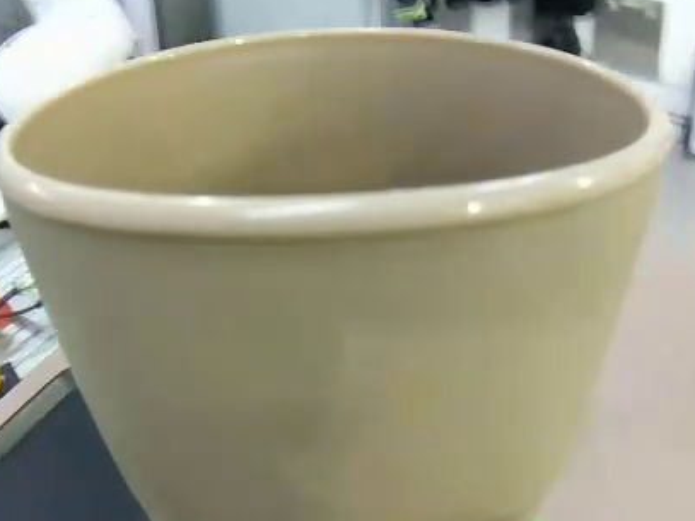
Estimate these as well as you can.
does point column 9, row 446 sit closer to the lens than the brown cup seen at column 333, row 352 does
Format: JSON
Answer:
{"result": false}
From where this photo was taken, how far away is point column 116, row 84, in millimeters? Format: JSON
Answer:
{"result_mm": 94}
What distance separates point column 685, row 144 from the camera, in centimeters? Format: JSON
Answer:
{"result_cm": 333}
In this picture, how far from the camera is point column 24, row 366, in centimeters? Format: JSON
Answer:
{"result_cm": 71}
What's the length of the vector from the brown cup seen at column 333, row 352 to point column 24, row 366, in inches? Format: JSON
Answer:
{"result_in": 31}
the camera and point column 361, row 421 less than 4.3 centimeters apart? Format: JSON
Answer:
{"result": false}
